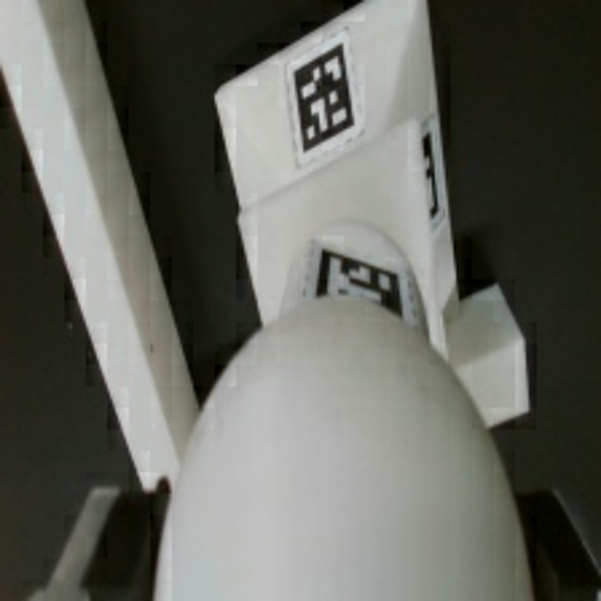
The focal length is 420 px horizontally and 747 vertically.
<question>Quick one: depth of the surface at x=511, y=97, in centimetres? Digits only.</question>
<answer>17.6</answer>
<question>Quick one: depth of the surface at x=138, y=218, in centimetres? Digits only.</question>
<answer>19.1</answer>
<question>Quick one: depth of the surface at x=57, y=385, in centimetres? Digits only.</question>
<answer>22.2</answer>
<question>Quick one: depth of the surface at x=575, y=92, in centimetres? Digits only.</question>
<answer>17.4</answer>
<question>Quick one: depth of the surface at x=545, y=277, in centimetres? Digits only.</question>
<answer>19.5</answer>
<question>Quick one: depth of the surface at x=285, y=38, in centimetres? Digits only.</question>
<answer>17.5</answer>
